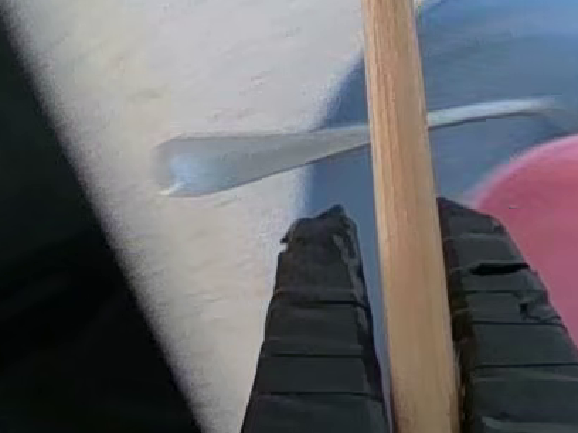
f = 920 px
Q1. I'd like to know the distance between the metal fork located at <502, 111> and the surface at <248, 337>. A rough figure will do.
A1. 12 cm

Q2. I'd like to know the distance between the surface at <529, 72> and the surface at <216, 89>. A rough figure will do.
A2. 12 cm

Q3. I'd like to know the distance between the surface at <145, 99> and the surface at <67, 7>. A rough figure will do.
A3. 5 cm

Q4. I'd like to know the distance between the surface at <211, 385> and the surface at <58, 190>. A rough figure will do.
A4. 9 cm

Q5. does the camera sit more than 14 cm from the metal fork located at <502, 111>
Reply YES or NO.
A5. YES

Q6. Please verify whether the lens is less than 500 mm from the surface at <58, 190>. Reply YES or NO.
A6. YES

